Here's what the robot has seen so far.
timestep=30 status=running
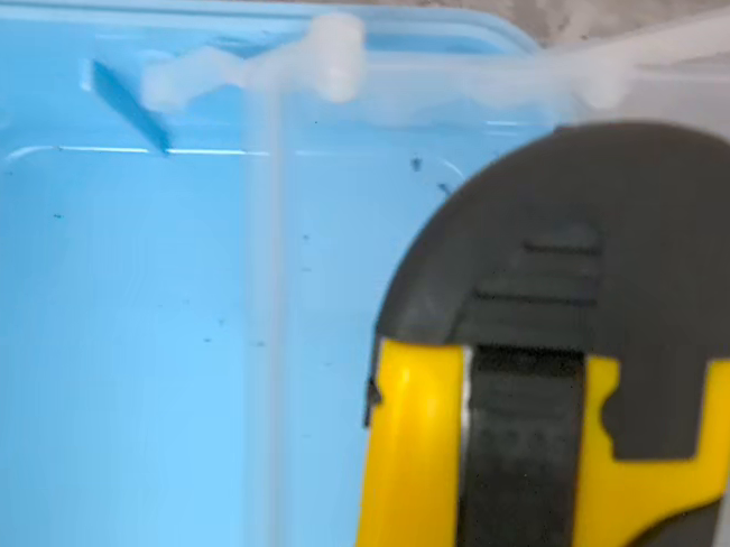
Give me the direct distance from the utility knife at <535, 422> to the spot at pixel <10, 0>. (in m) 0.132 meters.
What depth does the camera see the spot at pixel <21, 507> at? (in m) 0.209 meters.
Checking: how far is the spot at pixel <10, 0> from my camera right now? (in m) 0.154 meters.
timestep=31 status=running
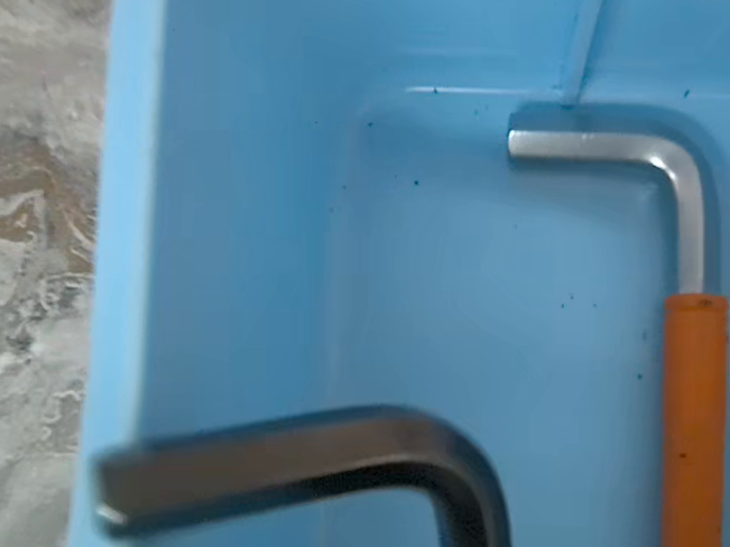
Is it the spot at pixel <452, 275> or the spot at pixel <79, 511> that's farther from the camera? The spot at pixel <452, 275>.
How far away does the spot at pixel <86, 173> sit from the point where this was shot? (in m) 0.170 meters.
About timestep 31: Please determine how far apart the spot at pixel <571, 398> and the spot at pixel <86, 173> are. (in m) 0.110 meters.
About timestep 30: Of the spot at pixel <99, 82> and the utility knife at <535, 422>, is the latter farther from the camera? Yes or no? No.
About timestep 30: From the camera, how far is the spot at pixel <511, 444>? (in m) 0.067 meters.
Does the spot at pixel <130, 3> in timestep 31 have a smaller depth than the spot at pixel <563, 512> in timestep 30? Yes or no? No.
